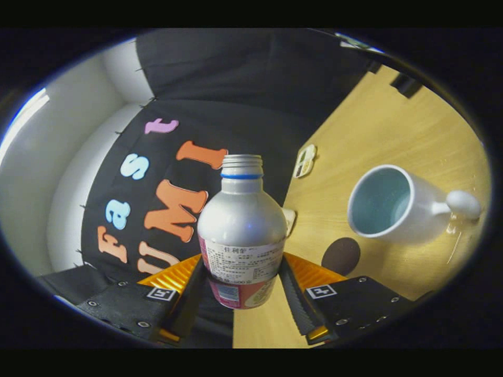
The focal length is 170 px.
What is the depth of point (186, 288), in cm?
8.6
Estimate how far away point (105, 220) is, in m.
0.878
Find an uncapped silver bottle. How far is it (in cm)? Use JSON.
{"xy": [240, 224], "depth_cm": 9.8}
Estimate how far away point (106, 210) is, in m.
0.887
